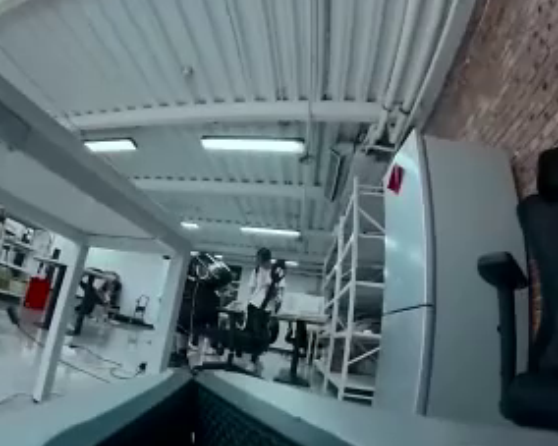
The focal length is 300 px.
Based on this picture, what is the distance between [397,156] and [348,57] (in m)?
1.477

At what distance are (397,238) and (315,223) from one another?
11.796 feet

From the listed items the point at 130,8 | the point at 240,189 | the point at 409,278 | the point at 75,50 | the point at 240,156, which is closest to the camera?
the point at 409,278

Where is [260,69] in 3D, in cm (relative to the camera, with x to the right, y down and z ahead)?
(-12.5, -150.3, 277.4)

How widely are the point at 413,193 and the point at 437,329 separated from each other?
2.006 ft

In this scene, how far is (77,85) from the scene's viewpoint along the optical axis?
9.368 ft

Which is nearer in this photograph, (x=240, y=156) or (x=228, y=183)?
(x=240, y=156)

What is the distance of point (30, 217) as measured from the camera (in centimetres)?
78.6

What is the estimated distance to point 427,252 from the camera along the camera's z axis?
124.3 cm

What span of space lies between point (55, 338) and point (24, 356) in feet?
2.739

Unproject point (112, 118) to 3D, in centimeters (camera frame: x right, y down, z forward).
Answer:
(-205.9, -138.2, 328.0)

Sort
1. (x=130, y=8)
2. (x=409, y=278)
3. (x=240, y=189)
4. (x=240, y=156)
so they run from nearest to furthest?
(x=409, y=278) < (x=130, y=8) < (x=240, y=156) < (x=240, y=189)

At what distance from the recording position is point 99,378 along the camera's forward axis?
1.394m

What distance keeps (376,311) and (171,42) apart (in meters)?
3.405

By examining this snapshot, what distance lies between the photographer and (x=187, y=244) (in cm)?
92.8

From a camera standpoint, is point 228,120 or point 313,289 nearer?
point 228,120

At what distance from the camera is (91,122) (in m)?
3.300

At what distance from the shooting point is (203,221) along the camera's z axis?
5239mm

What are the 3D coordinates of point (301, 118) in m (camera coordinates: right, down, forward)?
(0.263, -1.086, 3.113)

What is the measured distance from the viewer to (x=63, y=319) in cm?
90.2

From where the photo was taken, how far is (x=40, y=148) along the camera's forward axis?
0.391m

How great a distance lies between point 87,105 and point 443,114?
396.4cm
